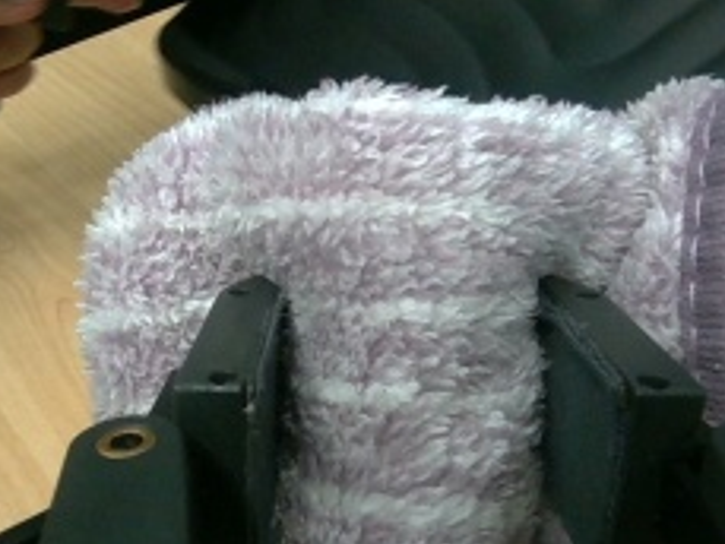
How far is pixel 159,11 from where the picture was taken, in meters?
Somewhere near 0.547 meters.
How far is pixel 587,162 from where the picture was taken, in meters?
Somewhere near 0.108 meters.
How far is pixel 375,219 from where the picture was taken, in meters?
Somewhere near 0.096 meters.
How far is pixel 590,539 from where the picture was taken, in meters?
Somewhere near 0.078 meters.
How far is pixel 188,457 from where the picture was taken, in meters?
Somewhere near 0.068 meters.
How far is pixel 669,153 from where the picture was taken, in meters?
Somewhere near 0.121 meters.
